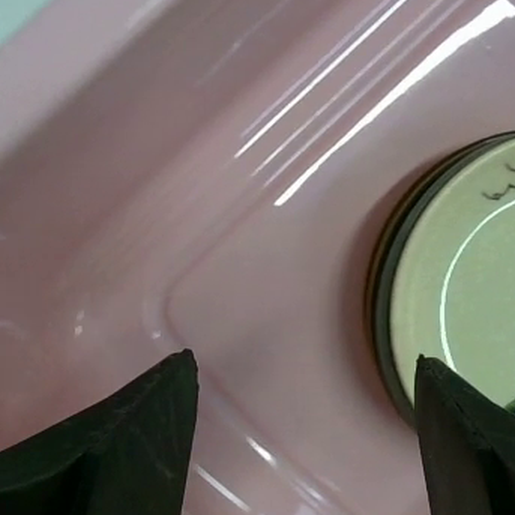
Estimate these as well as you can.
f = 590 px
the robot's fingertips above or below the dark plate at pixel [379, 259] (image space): below
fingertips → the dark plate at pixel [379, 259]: 0.104 m
